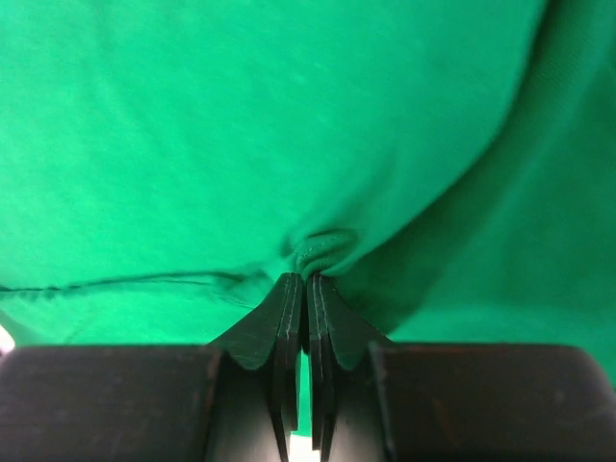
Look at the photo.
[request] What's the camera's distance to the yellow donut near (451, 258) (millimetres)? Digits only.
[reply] Not in the image
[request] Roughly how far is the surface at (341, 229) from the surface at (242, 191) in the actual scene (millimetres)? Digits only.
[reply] 48
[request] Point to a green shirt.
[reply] (322, 252)
